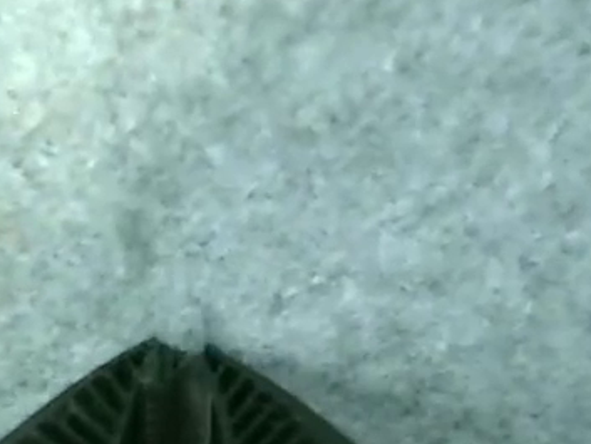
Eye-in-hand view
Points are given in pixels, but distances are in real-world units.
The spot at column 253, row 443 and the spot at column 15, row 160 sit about 50 mm from each other.
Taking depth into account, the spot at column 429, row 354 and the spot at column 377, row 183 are 29 mm apart.
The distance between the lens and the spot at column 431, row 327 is 116 mm.
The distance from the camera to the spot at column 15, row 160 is 102 mm.
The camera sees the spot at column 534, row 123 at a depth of 105 mm.
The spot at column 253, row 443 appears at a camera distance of 98 mm.
